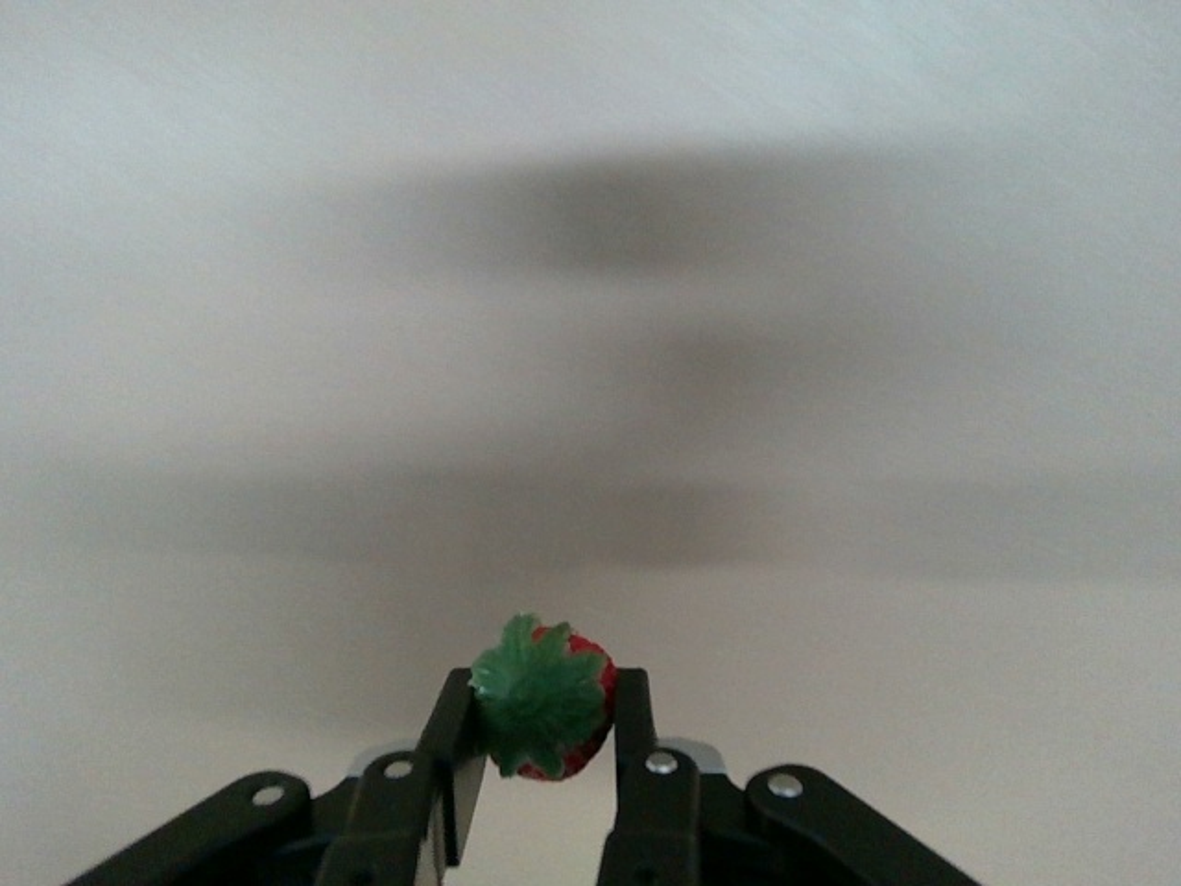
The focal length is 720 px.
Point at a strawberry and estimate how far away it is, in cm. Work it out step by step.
Pixel: (543, 687)
Edge pixels: (538, 777), (546, 626)
Size in pixels = sqrt((546 - 538)^2 + (777 - 626)^2) = 151 px
Physical size: about 2.9 cm
Depth = focal length * physical size / size in pixels = 720 * 2.9 / 151 = 13.8 cm
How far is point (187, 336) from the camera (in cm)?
26.5
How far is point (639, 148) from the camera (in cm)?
20.6
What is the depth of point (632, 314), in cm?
22.7
